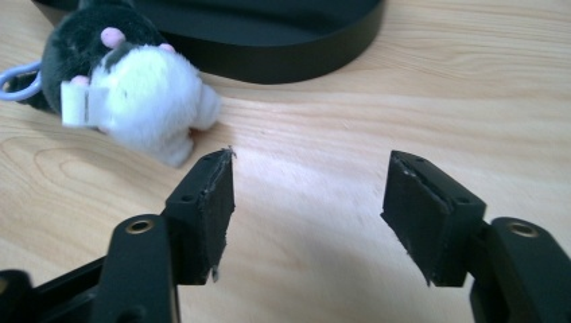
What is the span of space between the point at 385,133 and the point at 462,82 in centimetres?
6.2

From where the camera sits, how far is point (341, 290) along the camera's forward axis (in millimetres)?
126

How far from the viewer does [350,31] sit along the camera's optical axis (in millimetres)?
168

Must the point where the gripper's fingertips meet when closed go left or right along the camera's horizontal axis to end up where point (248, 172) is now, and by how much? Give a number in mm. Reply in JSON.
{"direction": "left", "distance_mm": 29}

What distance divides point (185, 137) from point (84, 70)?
0.06 meters

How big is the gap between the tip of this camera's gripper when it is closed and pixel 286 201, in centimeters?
4.0

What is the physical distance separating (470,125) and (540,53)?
0.258 feet

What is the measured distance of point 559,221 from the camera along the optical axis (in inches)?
5.20

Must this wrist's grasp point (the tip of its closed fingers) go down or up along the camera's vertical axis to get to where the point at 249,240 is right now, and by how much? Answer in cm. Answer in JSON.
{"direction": "down", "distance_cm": 3.1}

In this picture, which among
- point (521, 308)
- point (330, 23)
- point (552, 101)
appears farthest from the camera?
point (330, 23)

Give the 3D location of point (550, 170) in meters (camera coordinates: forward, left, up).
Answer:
(0.144, -0.132, -0.004)

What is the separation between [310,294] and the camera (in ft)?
0.41

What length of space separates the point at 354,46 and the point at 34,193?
20.7cm

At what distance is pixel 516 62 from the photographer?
0.18 m

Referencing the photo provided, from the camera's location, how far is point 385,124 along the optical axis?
0.545 ft

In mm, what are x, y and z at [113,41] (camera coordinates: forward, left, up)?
(141, 83, 58)

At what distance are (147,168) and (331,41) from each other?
128mm

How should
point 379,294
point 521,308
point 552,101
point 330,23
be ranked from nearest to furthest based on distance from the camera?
point 521,308 → point 379,294 → point 552,101 → point 330,23

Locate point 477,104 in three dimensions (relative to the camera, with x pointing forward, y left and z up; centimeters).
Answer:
(16.8, -11.1, 3.3)

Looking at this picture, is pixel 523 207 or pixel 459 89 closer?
pixel 523 207

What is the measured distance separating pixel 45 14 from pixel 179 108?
179 mm

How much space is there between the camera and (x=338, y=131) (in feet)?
0.55

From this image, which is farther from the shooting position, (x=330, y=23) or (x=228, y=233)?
(x=330, y=23)

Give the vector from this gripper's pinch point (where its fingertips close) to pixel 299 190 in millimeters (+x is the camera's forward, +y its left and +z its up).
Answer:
(39, 1, -8)

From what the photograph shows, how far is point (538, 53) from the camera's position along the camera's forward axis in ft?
0.60

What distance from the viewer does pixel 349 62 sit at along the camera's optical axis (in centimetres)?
19.2
